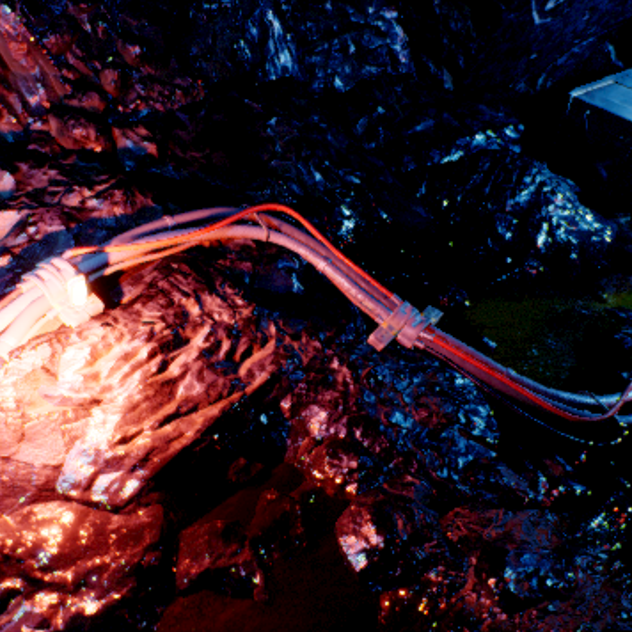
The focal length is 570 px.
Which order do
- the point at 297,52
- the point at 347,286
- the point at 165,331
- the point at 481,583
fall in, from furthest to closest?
1. the point at 297,52
2. the point at 347,286
3. the point at 165,331
4. the point at 481,583

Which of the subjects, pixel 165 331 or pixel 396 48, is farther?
pixel 396 48

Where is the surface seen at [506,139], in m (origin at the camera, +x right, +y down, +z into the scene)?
(1.69, -1.57, 5.26)

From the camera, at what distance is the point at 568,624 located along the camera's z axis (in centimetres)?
214

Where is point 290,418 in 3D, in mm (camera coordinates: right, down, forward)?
(-140, 525, 2866)

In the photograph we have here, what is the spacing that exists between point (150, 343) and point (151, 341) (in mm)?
13

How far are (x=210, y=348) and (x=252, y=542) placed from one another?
0.97 metres

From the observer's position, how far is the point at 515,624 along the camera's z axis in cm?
214

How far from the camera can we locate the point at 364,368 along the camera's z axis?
9.94 feet

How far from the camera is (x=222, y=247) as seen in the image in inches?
133

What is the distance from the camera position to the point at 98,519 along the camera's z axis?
231 centimetres

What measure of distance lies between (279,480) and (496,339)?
1753 mm

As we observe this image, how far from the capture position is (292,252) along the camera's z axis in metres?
3.39

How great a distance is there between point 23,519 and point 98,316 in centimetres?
98

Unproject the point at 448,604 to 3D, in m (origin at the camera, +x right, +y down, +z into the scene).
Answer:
(0.51, 1.13, 2.20)

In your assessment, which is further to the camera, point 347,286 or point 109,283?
point 347,286

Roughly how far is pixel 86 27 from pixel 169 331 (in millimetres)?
2099

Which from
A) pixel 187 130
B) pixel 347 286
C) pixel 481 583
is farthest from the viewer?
pixel 187 130

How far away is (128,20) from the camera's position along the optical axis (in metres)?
3.62

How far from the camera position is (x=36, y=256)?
2.98 meters

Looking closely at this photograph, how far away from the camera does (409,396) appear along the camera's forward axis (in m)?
3.00

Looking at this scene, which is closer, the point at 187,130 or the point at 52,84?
the point at 52,84

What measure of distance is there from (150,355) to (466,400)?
65.6 inches
